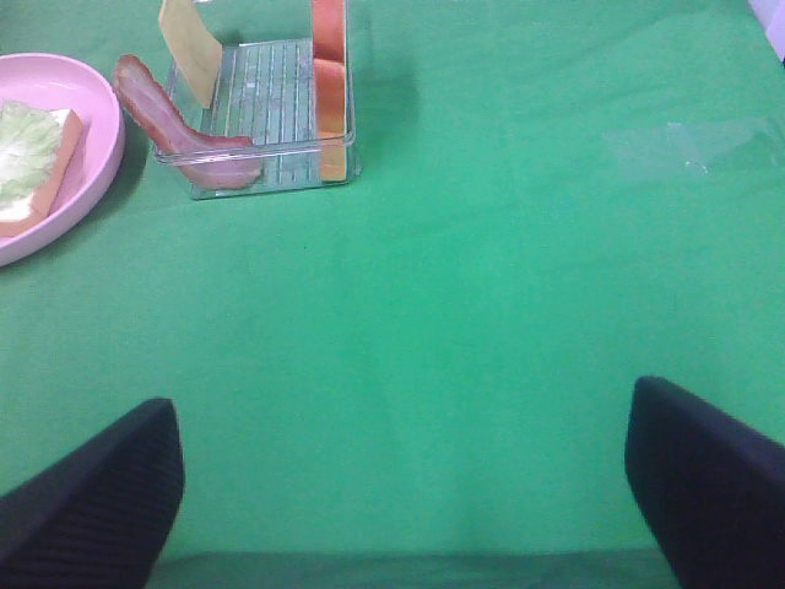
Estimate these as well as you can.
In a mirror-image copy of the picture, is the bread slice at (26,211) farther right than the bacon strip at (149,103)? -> yes
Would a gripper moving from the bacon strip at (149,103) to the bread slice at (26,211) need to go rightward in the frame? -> no
